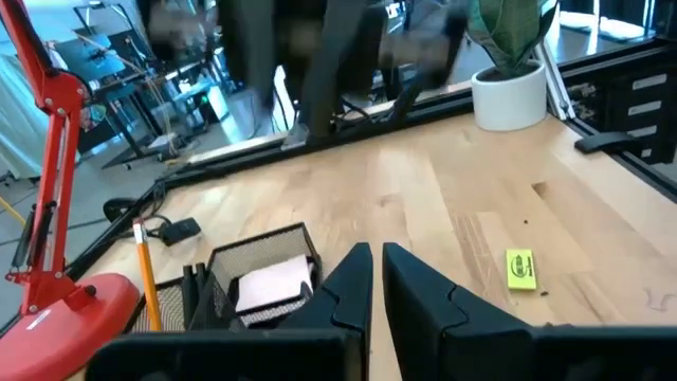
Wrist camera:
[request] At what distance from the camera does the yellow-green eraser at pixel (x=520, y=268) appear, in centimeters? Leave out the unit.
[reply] 28.0
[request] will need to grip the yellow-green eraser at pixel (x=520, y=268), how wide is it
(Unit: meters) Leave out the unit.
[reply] 0.021
